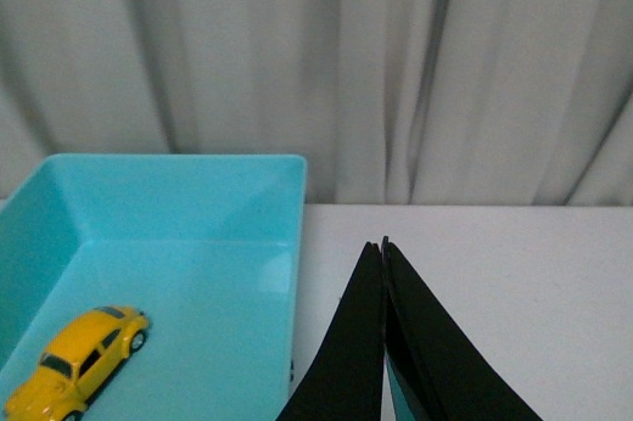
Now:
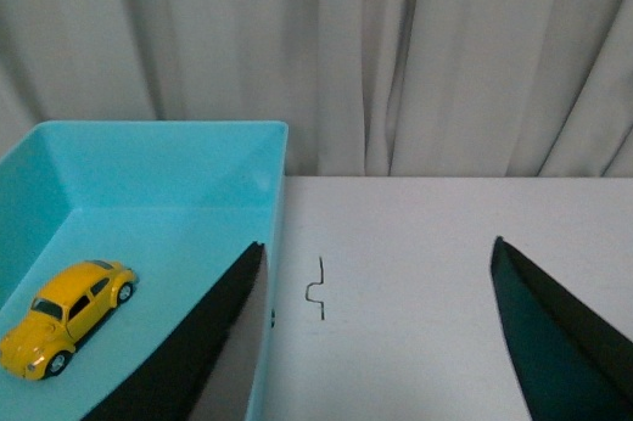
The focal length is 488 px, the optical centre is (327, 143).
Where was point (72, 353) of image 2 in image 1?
[83, 412]
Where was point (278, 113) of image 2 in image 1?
[295, 141]
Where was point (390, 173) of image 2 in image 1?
[410, 201]
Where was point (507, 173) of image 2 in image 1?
[533, 201]
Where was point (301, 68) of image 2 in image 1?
[320, 96]
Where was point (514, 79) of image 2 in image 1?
[546, 109]
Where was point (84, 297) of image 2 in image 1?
[95, 352]
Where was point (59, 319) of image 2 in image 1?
[68, 377]
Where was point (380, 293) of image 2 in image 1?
hidden
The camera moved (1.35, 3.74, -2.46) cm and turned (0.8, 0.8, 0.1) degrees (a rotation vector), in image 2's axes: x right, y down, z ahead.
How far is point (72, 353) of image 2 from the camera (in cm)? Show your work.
Same point in image 1: (83, 412)
Lens distortion: small
With the camera's turn undone = (83, 412) rotated by (-0.8, -0.8, -0.1) degrees = (73, 423)
Parallax in y = 423 - 353 = 70 px
Pixels from centre = 423 - 143 = 280 px
Depth = (focal length * move down - pixels from centre * move ahead) / parallax = (488 * 3.74 - 280 * (-2.46)) / 70 = (1825.12 - (-688.8)) / 70 = 2513.92 / 70 = 35.9 cm
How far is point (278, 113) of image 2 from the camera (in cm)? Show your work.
Same point in image 1: (295, 141)
Lens distortion: small
With the camera's turn undone = (295, 141) rotated by (-0.8, -0.8, -0.1) degrees = (288, 148)
Parallax in y = 148 - 113 = 35 px
Pixels from centre = 148 - 143 = 5 px
Depth = (focal length * move down - pixels from centre * move ahead) / parallax = (488 * 3.74 - 5 * (-2.46)) / 35 = (1825.12 - (-12.3)) / 35 = 1837.42 / 35 = 52.5 cm
